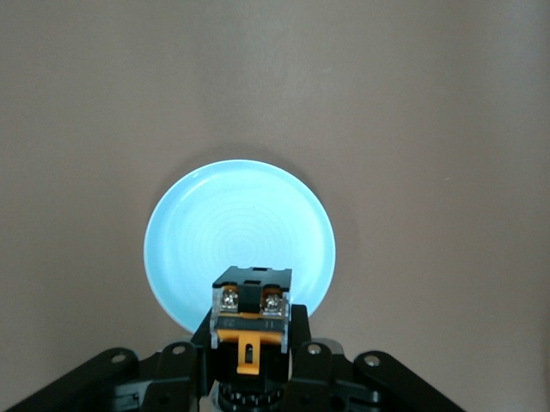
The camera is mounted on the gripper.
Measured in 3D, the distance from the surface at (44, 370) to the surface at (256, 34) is 408mm.
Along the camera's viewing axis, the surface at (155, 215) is 321mm out.
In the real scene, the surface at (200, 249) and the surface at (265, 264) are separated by 68mm, point to point.
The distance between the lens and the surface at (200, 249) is 336mm.
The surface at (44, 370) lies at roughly 348mm from the camera.
